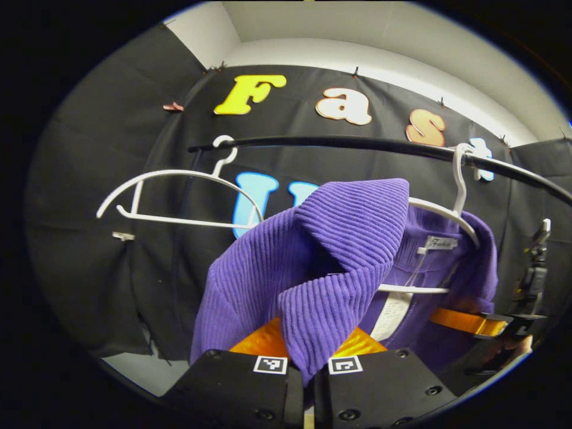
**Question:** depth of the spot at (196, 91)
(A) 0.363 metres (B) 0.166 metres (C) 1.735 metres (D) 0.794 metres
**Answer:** D

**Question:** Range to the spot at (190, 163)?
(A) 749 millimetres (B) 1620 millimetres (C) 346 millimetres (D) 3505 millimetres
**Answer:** A

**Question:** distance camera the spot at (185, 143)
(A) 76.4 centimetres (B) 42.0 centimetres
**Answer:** A

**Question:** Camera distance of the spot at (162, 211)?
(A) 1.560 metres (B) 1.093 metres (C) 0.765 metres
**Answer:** C

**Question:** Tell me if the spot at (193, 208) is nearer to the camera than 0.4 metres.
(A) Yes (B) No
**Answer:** B

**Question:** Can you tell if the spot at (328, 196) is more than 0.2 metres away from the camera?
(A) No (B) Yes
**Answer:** A

